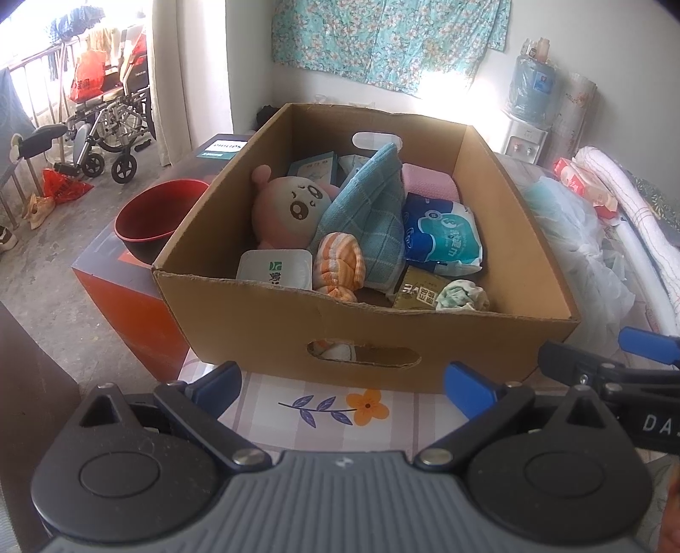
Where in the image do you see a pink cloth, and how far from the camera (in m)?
[429, 183], 0.438 m

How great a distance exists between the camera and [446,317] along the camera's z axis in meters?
0.176

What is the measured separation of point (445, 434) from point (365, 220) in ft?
0.742

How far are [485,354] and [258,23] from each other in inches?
77.98

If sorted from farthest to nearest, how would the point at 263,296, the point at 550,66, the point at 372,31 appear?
the point at 372,31
the point at 550,66
the point at 263,296

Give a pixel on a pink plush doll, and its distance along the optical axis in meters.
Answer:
(289,204), 0.312 meters

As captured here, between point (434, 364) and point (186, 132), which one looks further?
point (186, 132)

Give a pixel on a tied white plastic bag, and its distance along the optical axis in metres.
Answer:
(574,238), 0.287 metres

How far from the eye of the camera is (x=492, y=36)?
1.270 metres

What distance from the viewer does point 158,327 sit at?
1.455 feet

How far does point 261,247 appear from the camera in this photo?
0.316 meters

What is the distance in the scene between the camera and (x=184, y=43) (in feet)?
3.576

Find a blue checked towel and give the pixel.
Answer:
(366,217)

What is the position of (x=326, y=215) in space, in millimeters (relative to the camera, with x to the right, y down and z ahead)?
(-18, -76, 319)

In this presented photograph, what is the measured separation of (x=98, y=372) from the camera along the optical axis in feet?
2.349

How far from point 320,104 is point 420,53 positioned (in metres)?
1.592

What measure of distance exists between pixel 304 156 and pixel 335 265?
308 mm

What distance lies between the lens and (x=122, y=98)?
1176 mm

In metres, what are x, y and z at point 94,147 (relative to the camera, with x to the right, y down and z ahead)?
(-1.706, -0.972, 1.509)

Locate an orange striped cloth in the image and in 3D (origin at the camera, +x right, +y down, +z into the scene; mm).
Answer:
(340, 266), at (-3, -19, 269)

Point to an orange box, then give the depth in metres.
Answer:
(128, 306), 0.424 metres

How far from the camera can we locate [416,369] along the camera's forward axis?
0.226 m

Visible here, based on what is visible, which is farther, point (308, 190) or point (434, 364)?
point (308, 190)
